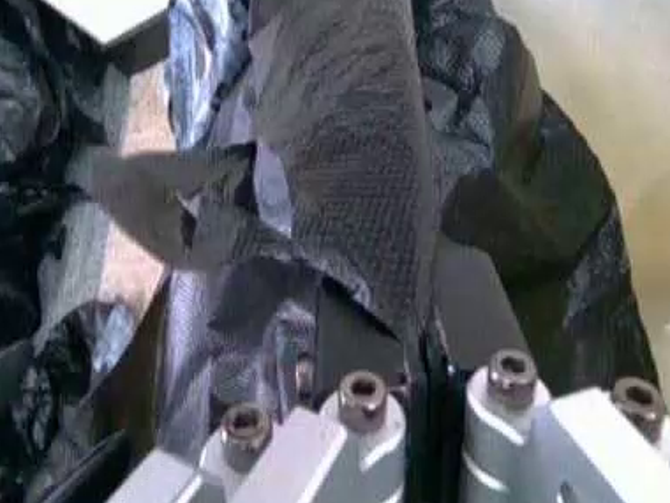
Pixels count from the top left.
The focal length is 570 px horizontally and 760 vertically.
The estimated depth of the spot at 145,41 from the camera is 29.6 inches.
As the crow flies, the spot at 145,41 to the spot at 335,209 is 27.9 inches.
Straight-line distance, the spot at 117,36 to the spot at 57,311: 11.2 inches.
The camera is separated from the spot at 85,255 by 29.7 inches.
